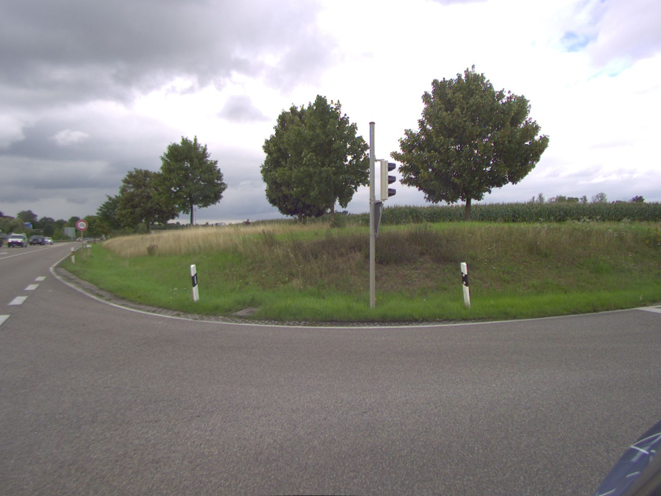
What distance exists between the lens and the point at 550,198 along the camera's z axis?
128 feet

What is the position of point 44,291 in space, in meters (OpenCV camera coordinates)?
(-7.92, 1.16, 11.04)

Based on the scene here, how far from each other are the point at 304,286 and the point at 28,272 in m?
13.2

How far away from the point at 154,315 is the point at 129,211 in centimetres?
5357

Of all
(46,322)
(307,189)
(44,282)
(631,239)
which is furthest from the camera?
(307,189)

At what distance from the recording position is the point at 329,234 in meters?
13.1

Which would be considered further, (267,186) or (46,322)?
(267,186)

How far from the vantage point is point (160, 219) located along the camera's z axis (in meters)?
57.1

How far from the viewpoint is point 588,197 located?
39313 mm

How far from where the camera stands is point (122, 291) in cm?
1115

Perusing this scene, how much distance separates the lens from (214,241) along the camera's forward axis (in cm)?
1659

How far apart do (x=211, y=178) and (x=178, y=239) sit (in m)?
18.2

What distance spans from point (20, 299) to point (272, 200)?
3283 centimetres

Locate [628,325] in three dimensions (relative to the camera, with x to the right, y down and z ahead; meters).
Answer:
(5.08, 1.28, 7.23)

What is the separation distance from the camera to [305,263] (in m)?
12.3

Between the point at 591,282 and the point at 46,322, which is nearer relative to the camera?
the point at 46,322

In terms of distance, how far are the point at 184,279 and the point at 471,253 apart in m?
9.31

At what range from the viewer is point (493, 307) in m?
8.55

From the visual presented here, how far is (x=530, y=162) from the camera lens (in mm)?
23412

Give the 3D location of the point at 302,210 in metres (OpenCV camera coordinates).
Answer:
(-2.90, -3.70, 41.96)

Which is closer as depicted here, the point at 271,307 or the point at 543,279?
the point at 271,307

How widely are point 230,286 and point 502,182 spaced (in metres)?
19.1

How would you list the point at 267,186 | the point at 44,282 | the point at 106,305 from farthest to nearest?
the point at 267,186
the point at 44,282
the point at 106,305
